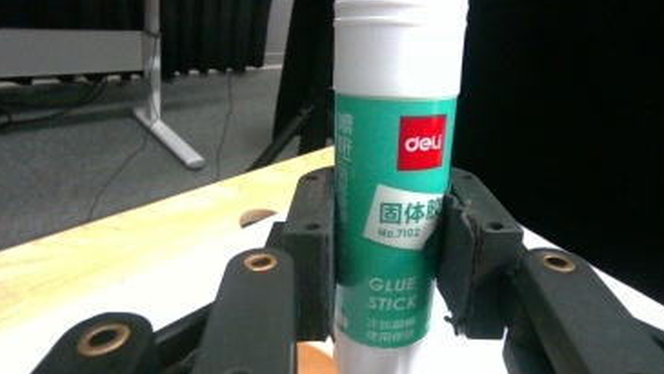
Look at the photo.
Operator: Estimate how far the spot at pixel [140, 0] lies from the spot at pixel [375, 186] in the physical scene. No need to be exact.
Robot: 7 feet
